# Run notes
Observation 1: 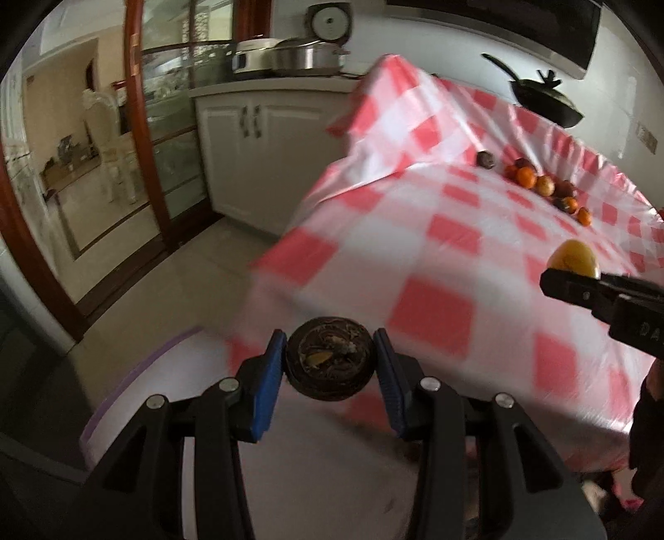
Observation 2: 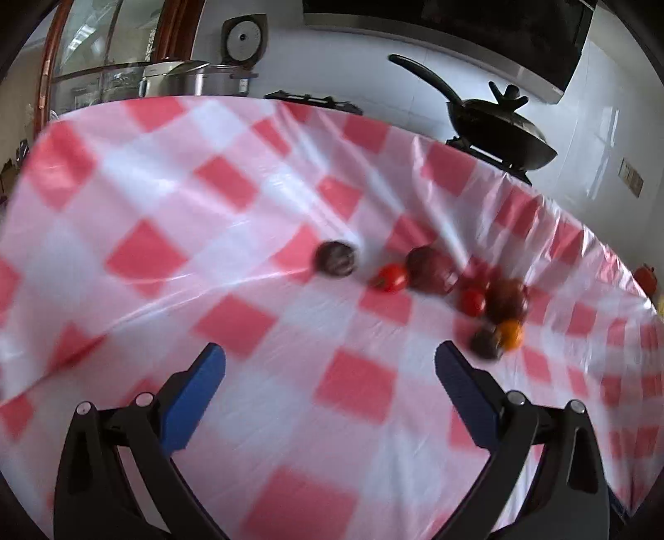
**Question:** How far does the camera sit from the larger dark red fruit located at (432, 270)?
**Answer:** The range from the camera to the larger dark red fruit located at (432, 270) is 0.267m.

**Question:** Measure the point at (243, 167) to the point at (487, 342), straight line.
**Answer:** The distance from the point at (243, 167) to the point at (487, 342) is 0.306m.

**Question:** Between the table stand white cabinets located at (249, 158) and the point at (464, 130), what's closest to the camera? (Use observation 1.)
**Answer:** When the table stand white cabinets located at (249, 158) and the point at (464, 130) are compared by distance to the camera, the closer is the point at (464, 130).

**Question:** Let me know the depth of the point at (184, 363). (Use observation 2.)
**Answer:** The point at (184, 363) is at a depth of 0.161m.

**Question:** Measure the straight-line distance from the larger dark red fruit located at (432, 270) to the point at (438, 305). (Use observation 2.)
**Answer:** The 3D distance between the larger dark red fruit located at (432, 270) and the point at (438, 305) comes to 0.050m.

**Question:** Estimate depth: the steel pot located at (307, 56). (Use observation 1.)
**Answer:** The steel pot located at (307, 56) is at a depth of 0.765m.

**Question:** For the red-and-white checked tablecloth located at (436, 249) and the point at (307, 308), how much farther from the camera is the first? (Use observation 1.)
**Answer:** The depth gap between the point at (307, 308) and the farther red-and-white checked tablecloth located at (436, 249) is 0.048m.

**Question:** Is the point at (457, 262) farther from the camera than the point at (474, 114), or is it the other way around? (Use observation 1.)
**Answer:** Comparing the point at (457, 262) with the point at (474, 114), the object at greater depth is the point at (474, 114).

